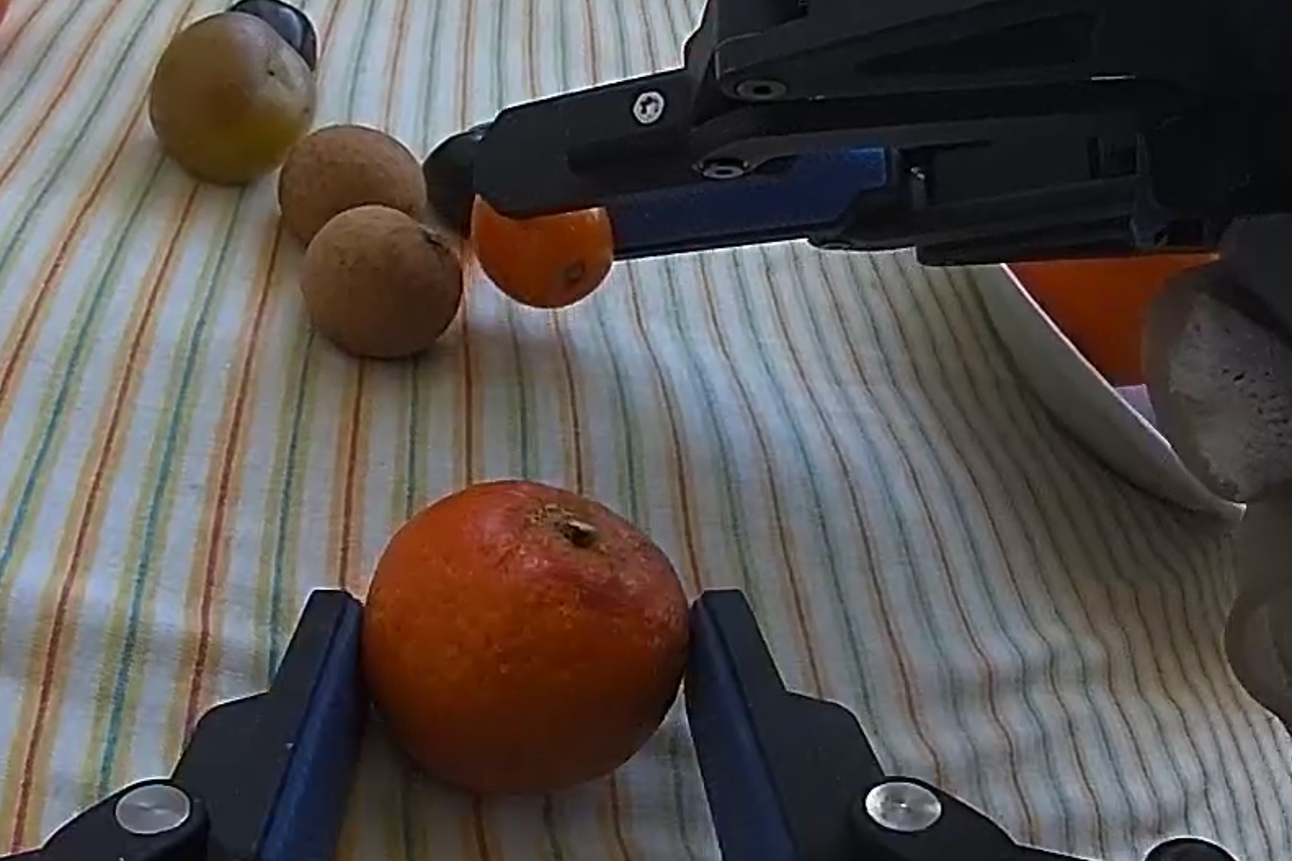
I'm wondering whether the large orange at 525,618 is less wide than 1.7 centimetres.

no

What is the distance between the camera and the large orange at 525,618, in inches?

4.1

